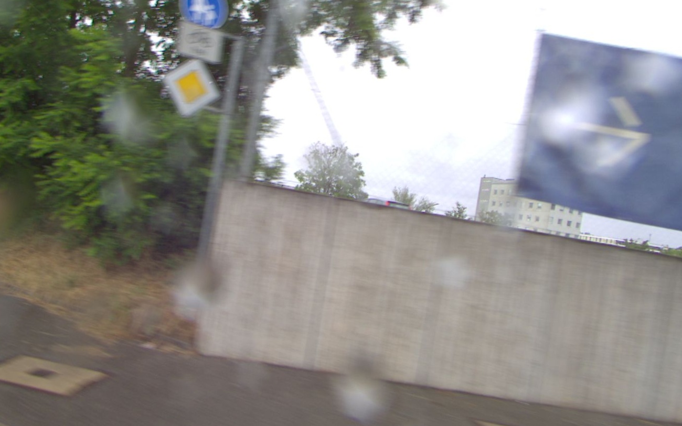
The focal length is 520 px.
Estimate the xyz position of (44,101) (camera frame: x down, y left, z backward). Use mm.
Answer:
(-1804, 4984, -8282)

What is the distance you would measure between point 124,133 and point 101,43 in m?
1.22

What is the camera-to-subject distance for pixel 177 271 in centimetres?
518

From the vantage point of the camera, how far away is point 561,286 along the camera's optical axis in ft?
15.6

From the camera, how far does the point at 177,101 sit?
4.65 metres

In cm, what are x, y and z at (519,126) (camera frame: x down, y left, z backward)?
(-75, -158, -481)

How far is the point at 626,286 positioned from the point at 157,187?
5.05m

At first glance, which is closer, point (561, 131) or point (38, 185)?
point (561, 131)

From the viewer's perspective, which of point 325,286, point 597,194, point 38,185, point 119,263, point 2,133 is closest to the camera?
point 325,286

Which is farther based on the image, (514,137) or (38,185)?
(38,185)

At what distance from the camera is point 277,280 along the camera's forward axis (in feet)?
14.8

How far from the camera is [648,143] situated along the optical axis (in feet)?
16.2

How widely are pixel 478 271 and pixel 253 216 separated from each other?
2.04 metres

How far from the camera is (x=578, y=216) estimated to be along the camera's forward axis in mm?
4777

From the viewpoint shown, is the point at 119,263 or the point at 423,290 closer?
the point at 423,290

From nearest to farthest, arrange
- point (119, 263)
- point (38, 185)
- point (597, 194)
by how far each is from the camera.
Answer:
point (597, 194) → point (119, 263) → point (38, 185)

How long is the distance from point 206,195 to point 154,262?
108 centimetres

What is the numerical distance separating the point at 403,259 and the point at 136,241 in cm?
341

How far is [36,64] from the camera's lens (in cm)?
793

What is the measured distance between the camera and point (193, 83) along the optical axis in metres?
4.71

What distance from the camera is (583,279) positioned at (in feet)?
15.6

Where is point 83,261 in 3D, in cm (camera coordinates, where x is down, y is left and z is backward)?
(61, 337, -647)

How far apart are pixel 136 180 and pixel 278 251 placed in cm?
215
